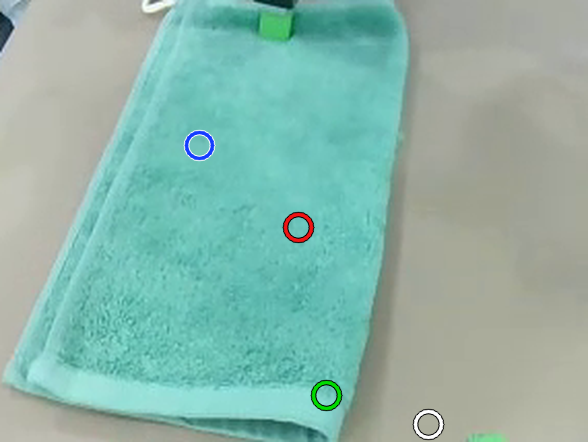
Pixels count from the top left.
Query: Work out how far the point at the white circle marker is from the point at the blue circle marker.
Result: 22.4 cm
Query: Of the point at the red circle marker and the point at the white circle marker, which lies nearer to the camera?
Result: The point at the white circle marker
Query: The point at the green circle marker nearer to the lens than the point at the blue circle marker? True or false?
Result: True
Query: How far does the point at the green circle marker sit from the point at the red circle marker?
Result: 10.5 cm
